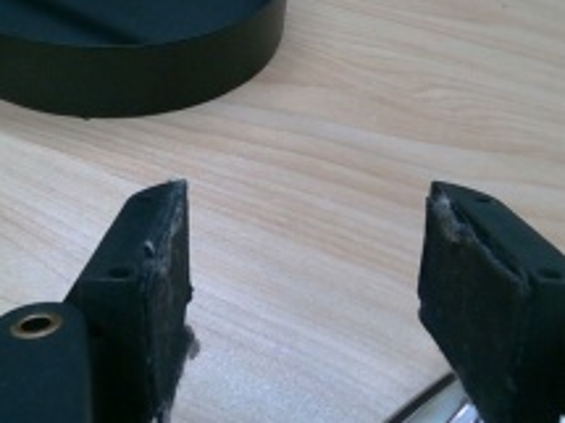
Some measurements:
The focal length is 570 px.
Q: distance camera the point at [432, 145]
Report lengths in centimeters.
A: 21.8 cm
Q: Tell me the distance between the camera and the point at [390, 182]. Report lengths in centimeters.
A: 20.2 cm
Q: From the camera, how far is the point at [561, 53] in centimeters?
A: 27.9 cm
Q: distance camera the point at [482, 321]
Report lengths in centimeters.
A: 8.5 cm
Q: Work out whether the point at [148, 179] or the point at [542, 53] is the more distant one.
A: the point at [542, 53]
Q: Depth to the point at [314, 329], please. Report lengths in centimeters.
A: 15.9 cm
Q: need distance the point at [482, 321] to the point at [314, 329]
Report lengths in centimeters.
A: 7.9 cm
